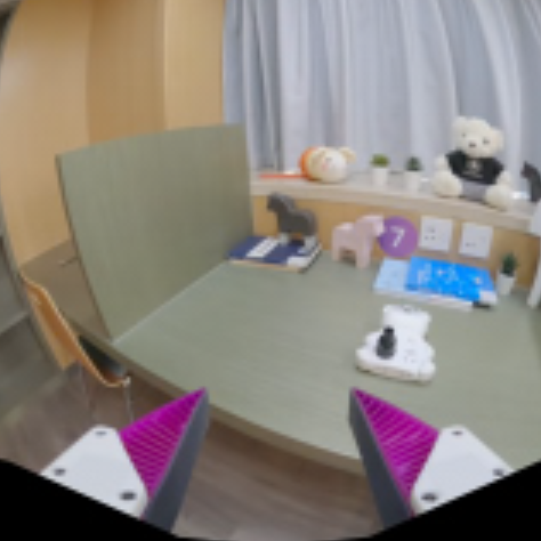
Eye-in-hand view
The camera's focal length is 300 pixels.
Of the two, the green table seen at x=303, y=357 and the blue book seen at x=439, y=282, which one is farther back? the blue book
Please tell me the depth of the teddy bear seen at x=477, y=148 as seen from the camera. approximately 58.9 cm
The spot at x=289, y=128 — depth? approximately 107.7 cm
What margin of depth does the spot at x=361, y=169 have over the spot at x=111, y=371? approximately 18.5 cm
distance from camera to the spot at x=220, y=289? approximately 72.9 cm
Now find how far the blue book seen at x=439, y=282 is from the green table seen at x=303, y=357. approximately 38.4 cm
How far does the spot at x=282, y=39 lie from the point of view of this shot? approximately 93.9 cm
